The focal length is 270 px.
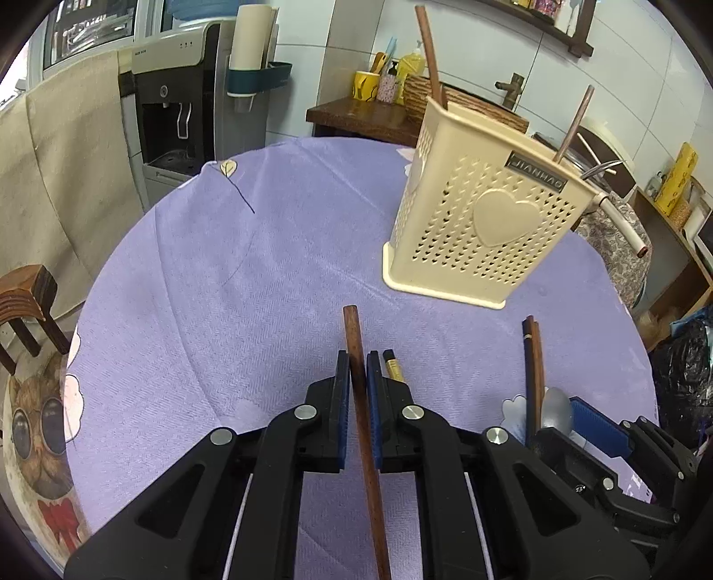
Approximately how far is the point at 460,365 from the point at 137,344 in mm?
254

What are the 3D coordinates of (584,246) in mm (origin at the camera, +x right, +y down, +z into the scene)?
(436, -80, 385)

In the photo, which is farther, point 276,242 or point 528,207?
point 276,242

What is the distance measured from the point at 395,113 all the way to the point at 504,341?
2.498 feet

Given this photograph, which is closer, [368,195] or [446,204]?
[446,204]

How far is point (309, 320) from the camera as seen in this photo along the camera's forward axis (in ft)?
0.67

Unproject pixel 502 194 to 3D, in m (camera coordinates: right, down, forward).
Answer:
(0.098, -0.063, 0.157)

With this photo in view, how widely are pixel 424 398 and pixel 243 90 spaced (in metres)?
0.66

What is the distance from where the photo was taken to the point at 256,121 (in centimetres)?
66.2

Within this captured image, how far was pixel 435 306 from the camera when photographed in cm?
23.8

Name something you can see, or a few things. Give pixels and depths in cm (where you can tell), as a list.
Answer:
- purple flowered cloth (268, 286): 21.6 cm
- dark wooden counter (361, 117): 60.9 cm
- water dispenser (178, 112)
- yellow cup (366, 86): 74.1 cm

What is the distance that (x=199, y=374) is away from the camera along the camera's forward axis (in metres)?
0.16

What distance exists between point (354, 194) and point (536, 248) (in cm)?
21.8

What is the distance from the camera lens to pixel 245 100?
19.45 inches

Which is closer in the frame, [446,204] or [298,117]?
[446,204]

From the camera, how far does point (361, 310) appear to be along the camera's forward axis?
21.9 centimetres

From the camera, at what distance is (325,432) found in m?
0.07

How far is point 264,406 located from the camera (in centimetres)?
15.6
